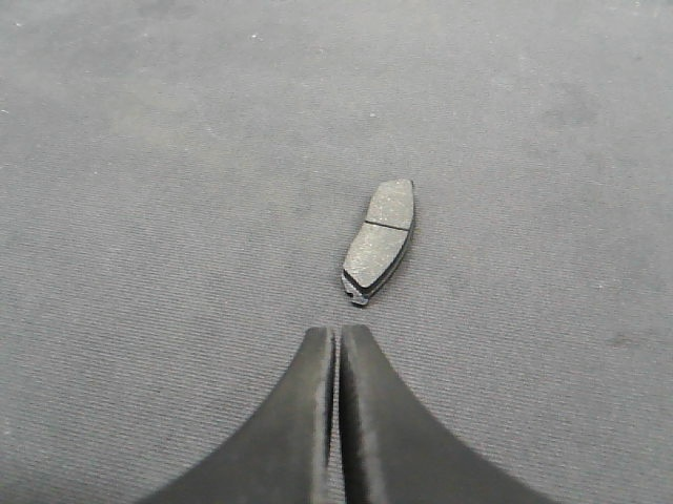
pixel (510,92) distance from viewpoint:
45.9cm
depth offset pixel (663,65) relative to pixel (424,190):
7.6cm
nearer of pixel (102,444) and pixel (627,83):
pixel (102,444)
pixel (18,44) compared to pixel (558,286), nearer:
pixel (558,286)
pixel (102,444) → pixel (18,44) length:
46.9cm
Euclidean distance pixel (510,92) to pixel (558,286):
20.0cm
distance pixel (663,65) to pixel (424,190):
26.8cm
